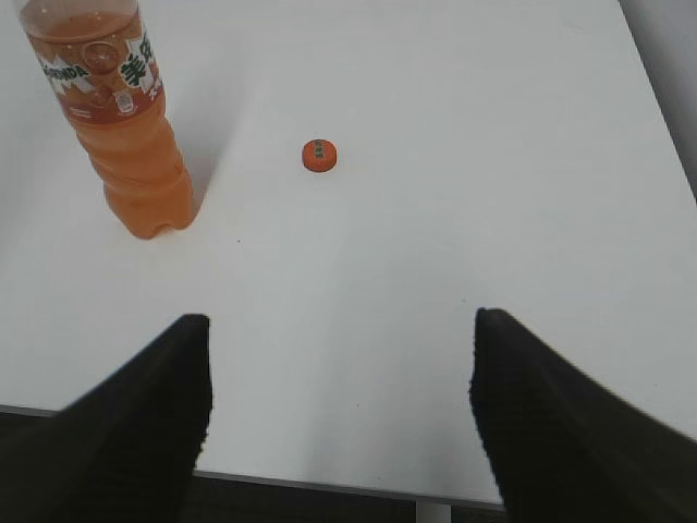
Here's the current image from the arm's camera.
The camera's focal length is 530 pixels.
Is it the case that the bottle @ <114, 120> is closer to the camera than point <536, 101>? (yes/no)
Yes
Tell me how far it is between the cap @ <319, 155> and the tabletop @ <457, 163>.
4.9in
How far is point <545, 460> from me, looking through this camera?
3.3in
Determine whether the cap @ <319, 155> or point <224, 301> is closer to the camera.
Point <224, 301>
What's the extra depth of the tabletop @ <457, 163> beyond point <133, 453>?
15.6in
